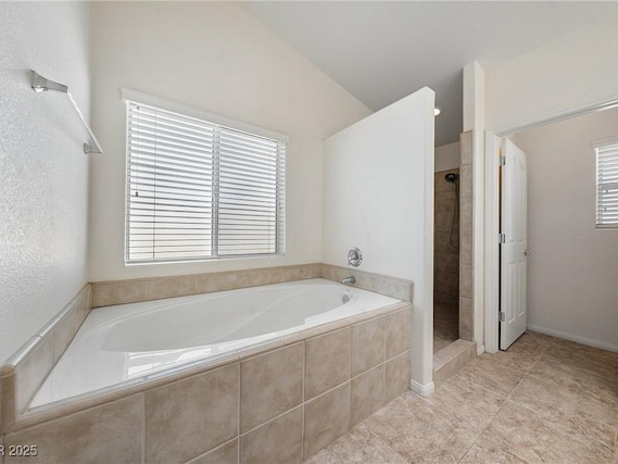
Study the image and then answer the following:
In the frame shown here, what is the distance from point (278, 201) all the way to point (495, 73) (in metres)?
2.17

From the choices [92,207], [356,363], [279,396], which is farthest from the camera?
[92,207]

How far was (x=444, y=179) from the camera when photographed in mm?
3412

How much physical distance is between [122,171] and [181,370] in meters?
1.36

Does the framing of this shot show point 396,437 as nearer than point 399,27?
Yes

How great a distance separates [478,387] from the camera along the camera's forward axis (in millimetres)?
1616

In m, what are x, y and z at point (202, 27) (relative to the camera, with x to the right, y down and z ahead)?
(-0.78, -1.52, 1.91)

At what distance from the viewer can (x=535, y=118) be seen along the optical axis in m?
1.80

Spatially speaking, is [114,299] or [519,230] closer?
[114,299]

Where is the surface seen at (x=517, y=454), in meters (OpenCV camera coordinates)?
(0.98, 1.04, 1.11)

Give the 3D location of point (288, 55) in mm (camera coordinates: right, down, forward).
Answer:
(-176, -1621, 2317)

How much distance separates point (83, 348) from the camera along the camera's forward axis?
1079mm

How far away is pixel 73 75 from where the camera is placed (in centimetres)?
121

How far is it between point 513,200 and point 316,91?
7.03ft

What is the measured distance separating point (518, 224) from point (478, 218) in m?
0.67

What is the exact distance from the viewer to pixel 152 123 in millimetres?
1742

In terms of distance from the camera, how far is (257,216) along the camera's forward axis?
2192 millimetres

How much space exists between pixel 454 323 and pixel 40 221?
321 cm

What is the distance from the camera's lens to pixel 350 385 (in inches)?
51.0

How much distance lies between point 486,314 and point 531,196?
150cm

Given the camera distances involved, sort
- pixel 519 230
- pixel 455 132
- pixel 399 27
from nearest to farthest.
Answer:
pixel 399 27 → pixel 519 230 → pixel 455 132

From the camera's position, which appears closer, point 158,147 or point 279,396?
point 279,396

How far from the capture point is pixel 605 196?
2136mm
